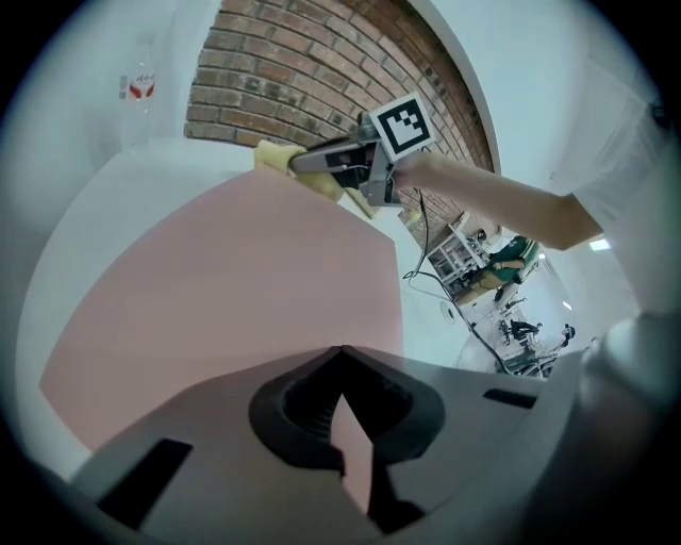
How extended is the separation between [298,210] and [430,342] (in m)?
0.314

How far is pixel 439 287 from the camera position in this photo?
0.429 m

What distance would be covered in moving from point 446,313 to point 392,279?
290mm

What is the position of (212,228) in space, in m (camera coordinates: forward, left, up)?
(0.119, 0.111, 0.038)

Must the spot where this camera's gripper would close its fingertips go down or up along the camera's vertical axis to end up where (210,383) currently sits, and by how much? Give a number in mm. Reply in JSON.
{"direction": "down", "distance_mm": 18}

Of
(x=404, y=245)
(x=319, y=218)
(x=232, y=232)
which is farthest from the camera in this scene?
(x=404, y=245)

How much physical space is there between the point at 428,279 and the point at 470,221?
87.97 inches

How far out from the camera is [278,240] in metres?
0.141

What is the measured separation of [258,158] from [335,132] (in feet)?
1.684

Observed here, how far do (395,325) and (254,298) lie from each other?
13.3cm

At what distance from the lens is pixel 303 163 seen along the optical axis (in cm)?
20.3

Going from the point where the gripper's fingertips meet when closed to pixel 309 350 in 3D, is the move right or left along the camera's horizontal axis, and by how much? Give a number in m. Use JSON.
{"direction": "left", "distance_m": 0.030}

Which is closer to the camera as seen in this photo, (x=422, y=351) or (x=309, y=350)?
(x=309, y=350)

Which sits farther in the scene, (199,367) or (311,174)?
(311,174)

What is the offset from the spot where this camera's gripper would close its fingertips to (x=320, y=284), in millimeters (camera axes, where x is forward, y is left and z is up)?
(30, 23, 42)

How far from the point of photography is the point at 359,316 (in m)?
0.143

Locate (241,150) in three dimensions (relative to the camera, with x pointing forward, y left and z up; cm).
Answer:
(30.0, 23.3, 29.1)

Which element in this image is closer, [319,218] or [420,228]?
[319,218]

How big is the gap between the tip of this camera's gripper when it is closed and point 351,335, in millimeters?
23

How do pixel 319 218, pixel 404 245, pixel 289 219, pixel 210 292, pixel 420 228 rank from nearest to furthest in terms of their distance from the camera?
pixel 210 292 → pixel 289 219 → pixel 319 218 → pixel 404 245 → pixel 420 228

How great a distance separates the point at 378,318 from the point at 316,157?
0.219 meters

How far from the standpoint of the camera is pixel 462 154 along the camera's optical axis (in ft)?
2.578

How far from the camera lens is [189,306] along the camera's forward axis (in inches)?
3.62

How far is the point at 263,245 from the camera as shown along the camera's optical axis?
13.3cm

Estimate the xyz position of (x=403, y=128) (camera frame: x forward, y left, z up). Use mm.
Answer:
(143, -76, 166)

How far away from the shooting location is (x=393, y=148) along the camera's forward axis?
0.527 ft

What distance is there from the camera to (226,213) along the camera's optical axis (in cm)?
13.0
